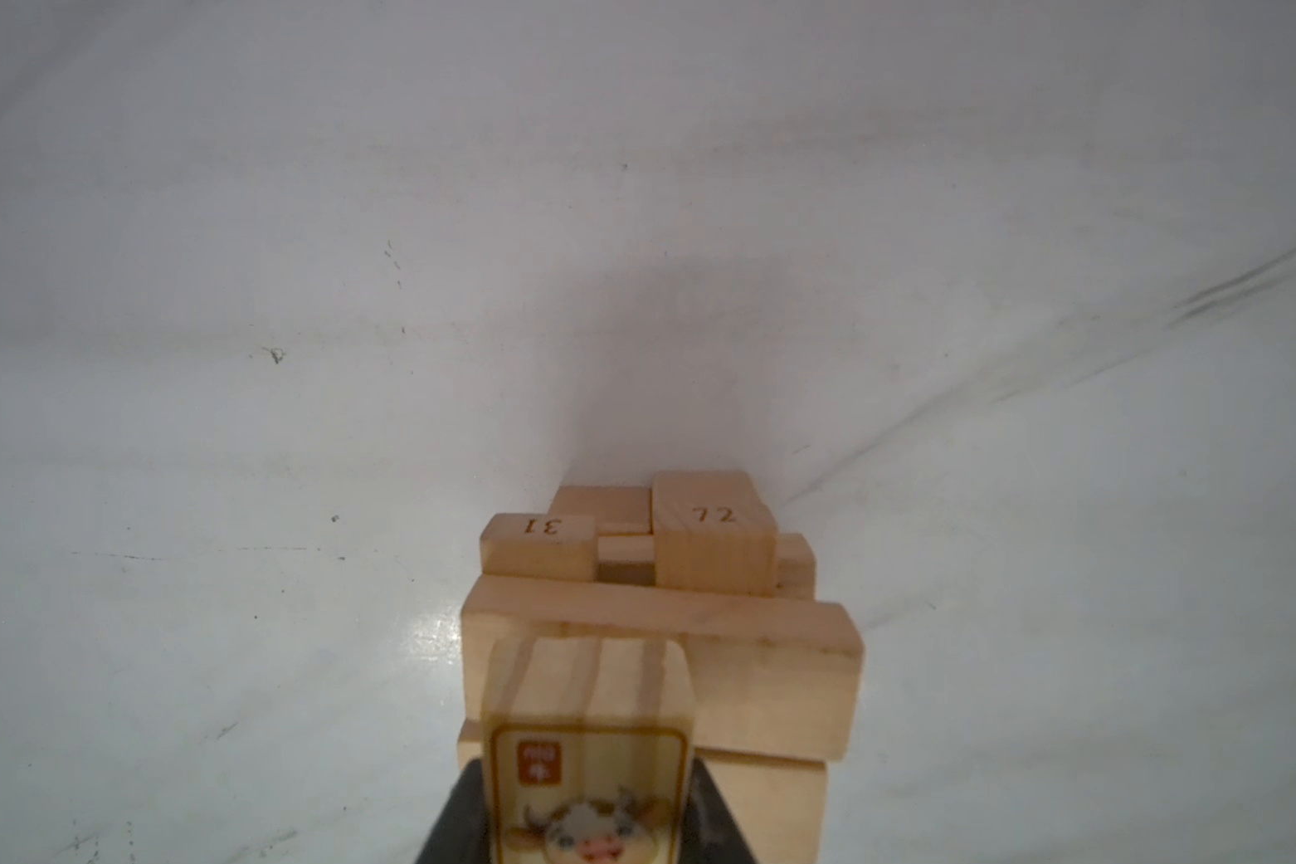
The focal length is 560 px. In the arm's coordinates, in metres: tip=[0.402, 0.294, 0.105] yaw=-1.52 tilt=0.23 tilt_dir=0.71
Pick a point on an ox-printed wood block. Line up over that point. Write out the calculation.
Ox-printed wood block: at (591, 700)
Where the gripper would land: (574, 791)
Error right in the picture ≈ 0.004 m
Error up in the picture ≈ 0.026 m
Picture right, in the arm's axes = (cos(yaw), sin(yaw)) = (cos(-1.52), sin(-1.52)) = (0.051, -0.999)
Picture up, in the arm's axes = (-sin(yaw), cos(yaw)) = (0.999, 0.051)
Move = error right × picture right + error up × picture up = 0.004 × (0.051, -0.999) + 0.026 × (0.999, 0.051) = (0.026, -0.003) m
New position = tip + move = (0.402, 0.294) + (0.026, -0.003) = (0.428, 0.291) m
Distance to move = √(0.026² + (-0.003)²) = 0.026 m
Lined up before moving (within 0.02 m)? 0.026 ≥ 0.02, so no
